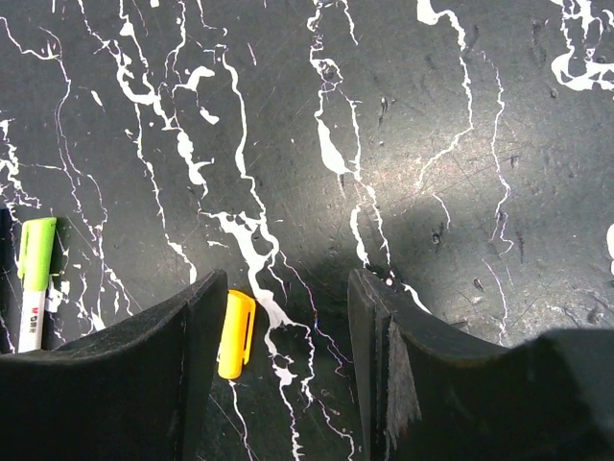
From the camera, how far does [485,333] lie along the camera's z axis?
0.521 feet

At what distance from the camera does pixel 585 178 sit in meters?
0.147

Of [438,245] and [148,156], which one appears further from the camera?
[148,156]

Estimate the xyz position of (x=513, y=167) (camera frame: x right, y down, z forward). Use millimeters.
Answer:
(84, -27, 153)

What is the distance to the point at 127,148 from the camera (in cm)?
19.9

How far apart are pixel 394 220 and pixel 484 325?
0.191 ft

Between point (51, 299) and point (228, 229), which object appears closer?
point (228, 229)

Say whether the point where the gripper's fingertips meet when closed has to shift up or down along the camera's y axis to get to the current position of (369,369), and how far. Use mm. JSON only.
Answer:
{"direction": "down", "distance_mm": 20}

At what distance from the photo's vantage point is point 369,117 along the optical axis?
16.7 cm

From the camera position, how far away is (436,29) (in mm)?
158

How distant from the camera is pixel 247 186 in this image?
183 millimetres

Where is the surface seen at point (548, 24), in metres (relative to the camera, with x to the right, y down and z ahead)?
(0.095, -0.083, 0.147)

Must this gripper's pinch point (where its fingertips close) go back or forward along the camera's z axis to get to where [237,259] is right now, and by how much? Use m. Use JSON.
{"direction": "forward", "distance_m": 0.037}

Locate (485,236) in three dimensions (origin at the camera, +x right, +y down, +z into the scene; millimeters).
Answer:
(74, 1, 157)

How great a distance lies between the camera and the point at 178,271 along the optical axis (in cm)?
19.5

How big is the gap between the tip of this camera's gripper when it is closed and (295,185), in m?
0.048

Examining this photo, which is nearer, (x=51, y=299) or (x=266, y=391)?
(x=266, y=391)

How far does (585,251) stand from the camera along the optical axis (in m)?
0.148

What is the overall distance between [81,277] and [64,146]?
7.4cm

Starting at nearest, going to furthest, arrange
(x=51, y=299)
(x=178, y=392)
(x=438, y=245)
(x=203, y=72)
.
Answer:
(x=178, y=392)
(x=438, y=245)
(x=203, y=72)
(x=51, y=299)

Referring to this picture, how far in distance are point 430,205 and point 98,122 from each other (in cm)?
17.8

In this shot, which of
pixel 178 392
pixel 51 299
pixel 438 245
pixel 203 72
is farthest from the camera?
pixel 51 299

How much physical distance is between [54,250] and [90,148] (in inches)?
2.48

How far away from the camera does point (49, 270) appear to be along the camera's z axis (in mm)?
213

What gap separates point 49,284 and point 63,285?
0.011 m

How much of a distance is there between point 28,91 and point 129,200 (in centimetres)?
9.2

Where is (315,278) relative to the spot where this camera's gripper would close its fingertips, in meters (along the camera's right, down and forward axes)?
(0.012, 0.004, 0.027)
